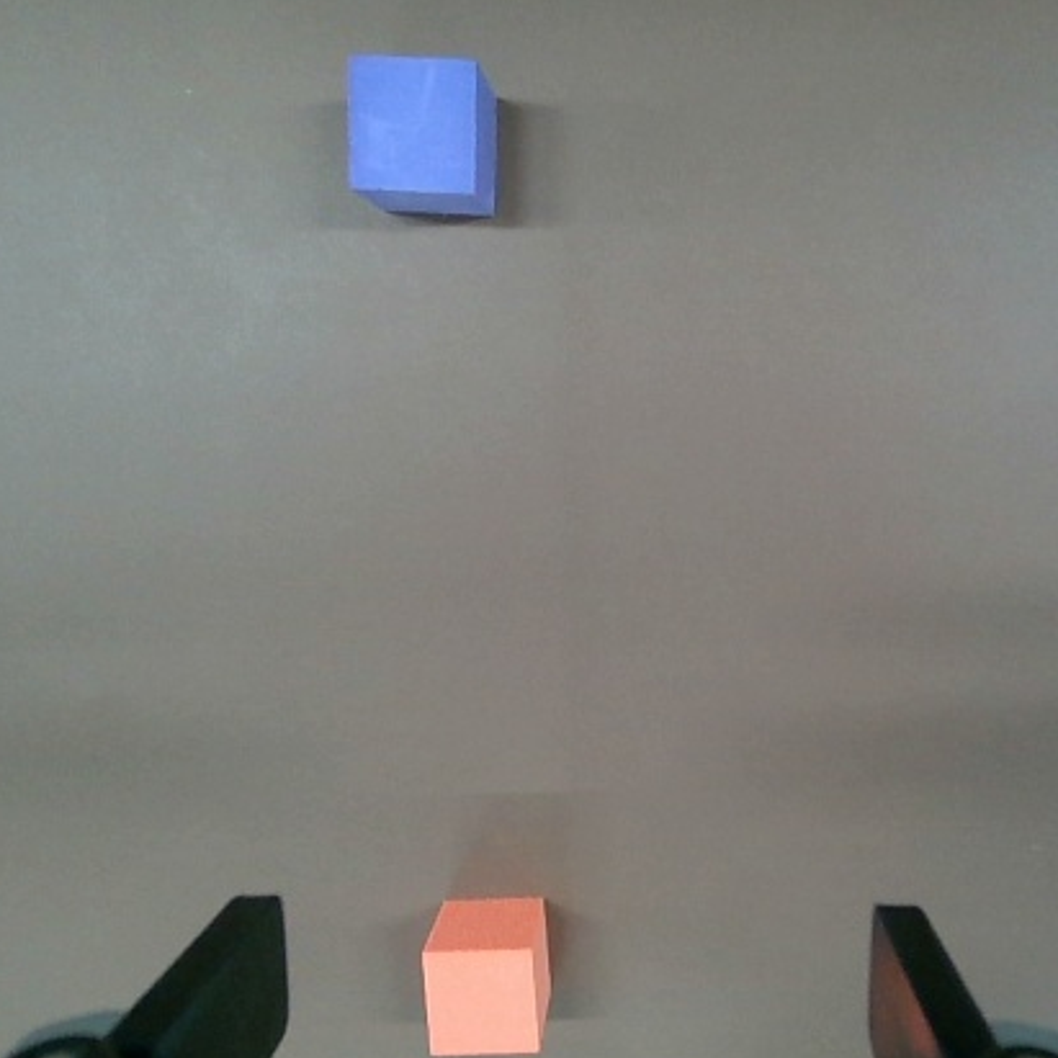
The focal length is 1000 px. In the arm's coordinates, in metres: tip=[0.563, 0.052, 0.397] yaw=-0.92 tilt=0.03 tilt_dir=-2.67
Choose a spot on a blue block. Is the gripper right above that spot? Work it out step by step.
Blue block: pixel (420, 111)
Spot straight below the gripper: (629, 564)
Gap right in the picture: about -0.093 m
Gap up in the picture: about 0.223 m
Picture right, in the arm's axes = (cos(yaw), sin(yaw)) = (cos(-0.92), sin(-0.92)) = (0.606, -0.796)
Picture up, in the arm's axes = (-sin(yaw), cos(yaw)) = (0.796, 0.606)
Move = gap right * picture right + gap up * picture up = -0.093 * (0.606, -0.796) + 0.223 * (0.796, 0.606) = (0.121, 0.209) m
New position = tip + move = (0.563, 0.052) + (0.121, 0.209) = (0.684, 0.261) m
Length of the move = sqrt(0.121^2 + 0.209^2) = 0.241 m
Lined up (within 0.02 m)? 0.241 >= 0.02, so no
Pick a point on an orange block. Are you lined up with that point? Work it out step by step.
Orange block: pixel (487, 943)
Spot straight below the gripper: (629, 564)
Gap right in the picture: about -0.080 m
Gap up in the picture: about -0.206 m
Picture right, in the arm's axes = (cos(yaw), sin(yaw)) = (cos(-0.92), sin(-0.92)) = (0.606, -0.796)
Picture up, in the arm's axes = (-sin(yaw), cos(yaw)) = (0.796, 0.606)
Move = gap right * picture right + gap up * picture up = -0.080 * (0.606, -0.796) + (-0.206) * (0.796, 0.606) = (-0.212, -0.061) m
New position = tip + move = (0.563, 0.052) + (-0.212, -0.061) = (0.351, -0.009) m
Length of the move = sqrt((-0.212)^2 + (-0.061)^2) = 0.221 m
Lined up (within 0.02 m)? 0.221 >= 0.02, so no
